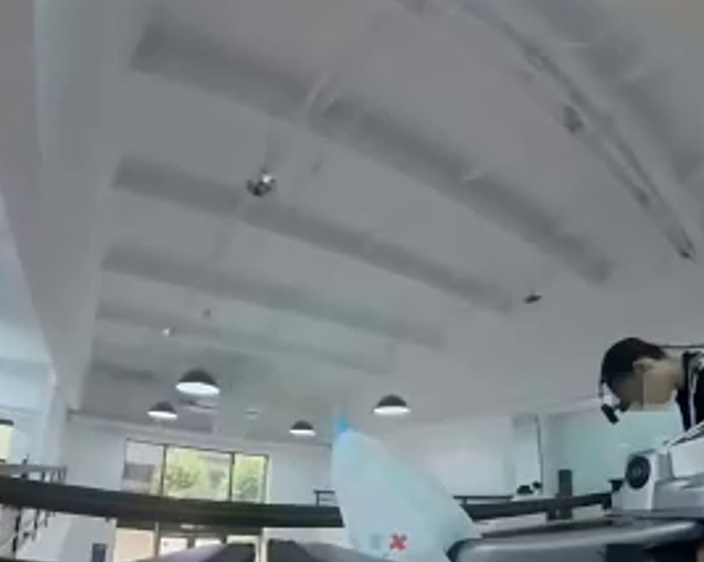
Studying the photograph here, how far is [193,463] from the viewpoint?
5305 millimetres

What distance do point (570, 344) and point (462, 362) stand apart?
1597 mm

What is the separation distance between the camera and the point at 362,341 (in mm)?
6229

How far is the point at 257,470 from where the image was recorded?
5.56 metres

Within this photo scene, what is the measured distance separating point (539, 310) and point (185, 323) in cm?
521.5

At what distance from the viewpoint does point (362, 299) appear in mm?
5537

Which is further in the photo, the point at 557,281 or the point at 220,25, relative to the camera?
the point at 557,281

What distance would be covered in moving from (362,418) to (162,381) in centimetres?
338.8

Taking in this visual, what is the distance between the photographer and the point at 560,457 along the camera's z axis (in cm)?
554.7

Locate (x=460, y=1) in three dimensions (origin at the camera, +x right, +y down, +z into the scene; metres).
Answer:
(0.638, -1.527, 2.037)

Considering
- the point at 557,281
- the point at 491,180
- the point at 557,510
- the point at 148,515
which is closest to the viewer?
the point at 148,515

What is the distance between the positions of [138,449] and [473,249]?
5.50 meters

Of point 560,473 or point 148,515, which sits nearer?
point 148,515

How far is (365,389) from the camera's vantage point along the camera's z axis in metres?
6.61

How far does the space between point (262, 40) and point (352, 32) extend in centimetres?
57.6

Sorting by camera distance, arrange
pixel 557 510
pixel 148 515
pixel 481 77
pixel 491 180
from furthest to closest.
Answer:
pixel 491 180 > pixel 481 77 > pixel 557 510 > pixel 148 515

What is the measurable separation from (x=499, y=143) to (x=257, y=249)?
2660 millimetres

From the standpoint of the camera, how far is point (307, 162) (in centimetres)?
341.9

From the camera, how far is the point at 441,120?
10.231 feet

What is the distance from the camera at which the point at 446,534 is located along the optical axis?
5.88 inches

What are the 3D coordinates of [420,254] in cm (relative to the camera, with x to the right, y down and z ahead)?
(82.9, -32.2, 491.6)

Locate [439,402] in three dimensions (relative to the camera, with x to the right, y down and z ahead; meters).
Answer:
(1.378, 1.828, 6.007)

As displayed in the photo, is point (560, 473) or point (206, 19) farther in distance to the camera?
point (560, 473)
